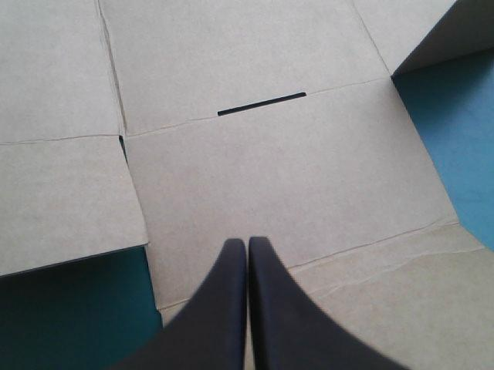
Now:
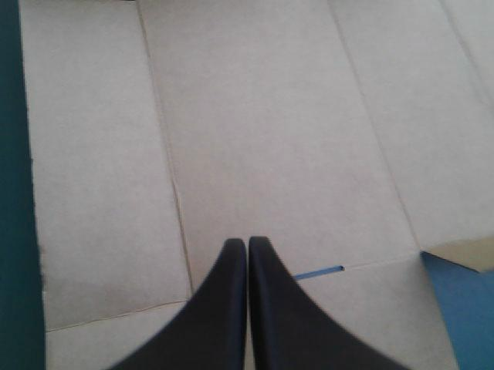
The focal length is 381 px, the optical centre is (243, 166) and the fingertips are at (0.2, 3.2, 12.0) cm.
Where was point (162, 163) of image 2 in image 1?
out of view
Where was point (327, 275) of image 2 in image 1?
[287, 101]
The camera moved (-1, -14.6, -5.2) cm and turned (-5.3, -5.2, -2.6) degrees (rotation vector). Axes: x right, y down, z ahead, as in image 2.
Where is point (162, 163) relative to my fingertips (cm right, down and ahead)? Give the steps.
Match in image 1: out of view, so can't triangulate
Estimated depth ≈ 30.8 cm
Right of the camera = (x - centre x) · depth / focal length = (162 - 243) · 30.8 / 381 = -6.5 cm
Down from the camera = (y - centre y) · depth / focal length = (163 - 166) · 30.8 / 381 = -0.2 cm
From the fingertips = (right, down, depth) - fingertips = (-6.5, -0.2, 30.8) - (0.2, 3.2, 12.0) = (-6.7, -3.4, 18.8) cm
Is that point where the fingertips would close? no
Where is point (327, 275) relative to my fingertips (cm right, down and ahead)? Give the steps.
Match in image 1: (287, 101)
Lens distortion: small
Without the rotation = (287, 101) rotated by (5.3, 5.2, 2.6) degrees = (328, 66)
Disparity in y = 66 - 275 = -209 px
Pixels from centre = 66 - 166 = -100 px
Depth = (focal length · move down - pixels from centre · move ahead) / disparity = (381 · (-14.6) - (-100) · (-5.2)) / (-209) = (-5562.6 - 520) / (-209) = -6082.6 / (-209) = 29.1 cm
Right of the camera = (x - centre x) · depth / focal length = (327 - 243) · 29.1 / 381 = 6.4 cm
Down from the camera = (y - centre y) · depth / focal length = (275 - 166) · 29.1 / 381 = 8.3 cm
From the fingertips = (right, down, depth) - fingertips = (6.4, 8.3, 29.1) - (0.2, 3.2, 12.0) = (6.2, 5.1, 17.1) cm
Is that point where the fingertips would close? no
